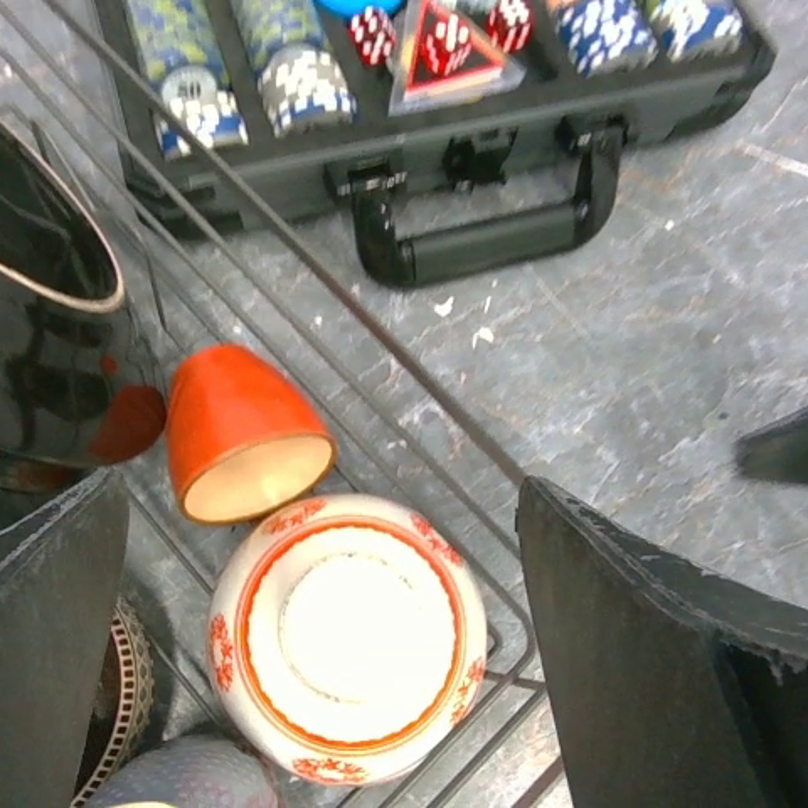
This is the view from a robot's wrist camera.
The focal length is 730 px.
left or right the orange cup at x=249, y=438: left
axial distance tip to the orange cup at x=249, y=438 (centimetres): 7.7
